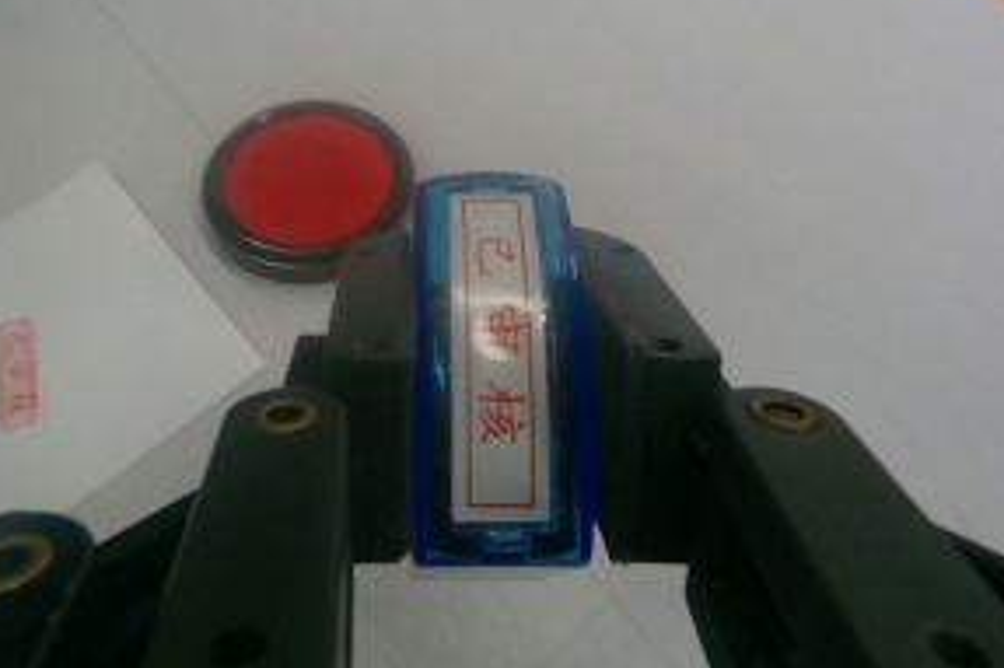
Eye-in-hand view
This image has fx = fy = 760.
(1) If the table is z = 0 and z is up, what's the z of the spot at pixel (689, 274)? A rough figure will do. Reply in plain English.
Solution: Its height is 0 mm.
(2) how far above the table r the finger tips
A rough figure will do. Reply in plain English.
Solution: I'd estimate 108 mm.
